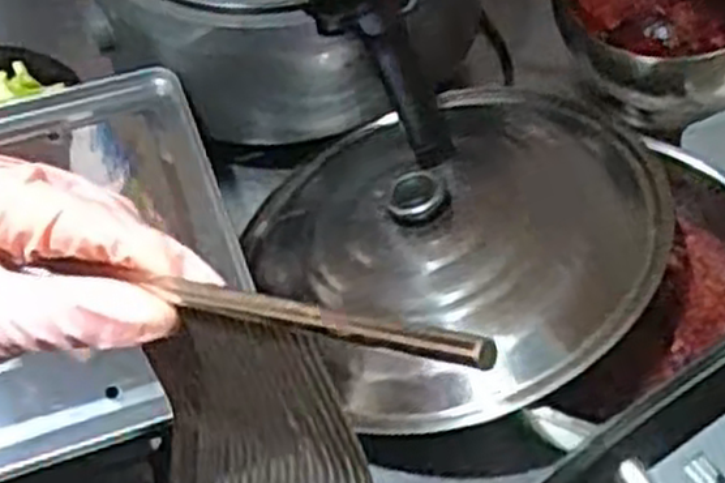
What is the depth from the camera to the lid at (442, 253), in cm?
69.6
